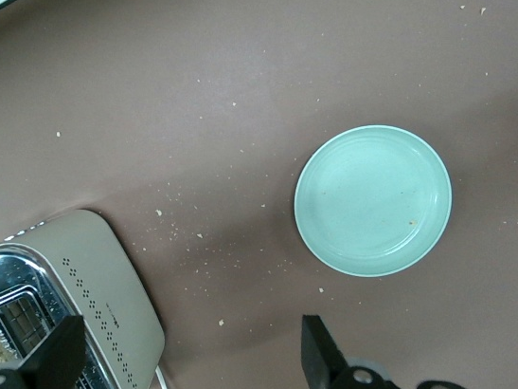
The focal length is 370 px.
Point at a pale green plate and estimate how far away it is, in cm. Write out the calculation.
Position in the image: (373, 191)
Edge pixels: (317, 256), (428, 145)
Apparent size = √((428 - 317)² + (256 - 145)²) = 157 px
Actual size ≈ 19.9 cm
Depth = focal length × actual size / apparent size = 370 × 19.9 / 157 = 46.9 cm
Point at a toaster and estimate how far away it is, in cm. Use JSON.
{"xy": [64, 267], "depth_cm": 37.1}
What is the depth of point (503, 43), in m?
0.45
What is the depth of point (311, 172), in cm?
48.0
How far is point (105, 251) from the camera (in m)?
0.46
